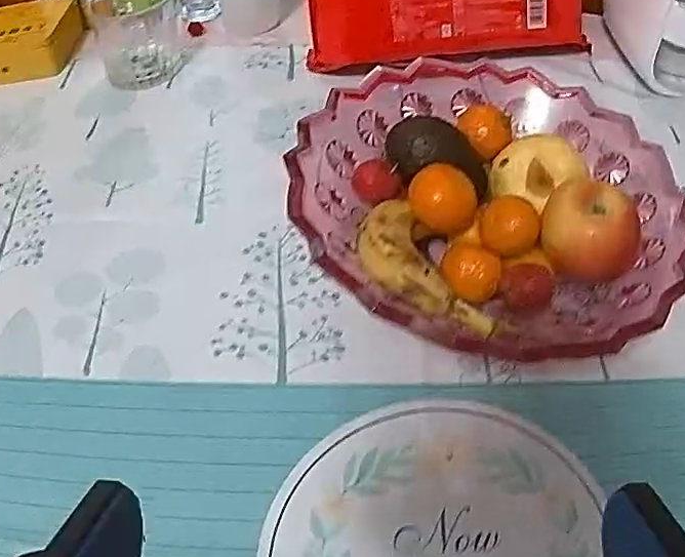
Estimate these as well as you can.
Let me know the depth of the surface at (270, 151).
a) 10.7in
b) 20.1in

b)

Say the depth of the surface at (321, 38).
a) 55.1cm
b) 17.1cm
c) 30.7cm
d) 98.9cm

a)

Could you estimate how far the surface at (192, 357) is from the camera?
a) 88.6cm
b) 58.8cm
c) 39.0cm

c)

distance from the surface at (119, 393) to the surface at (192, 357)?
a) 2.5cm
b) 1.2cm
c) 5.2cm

c)

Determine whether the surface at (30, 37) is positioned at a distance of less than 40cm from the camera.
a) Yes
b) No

b)

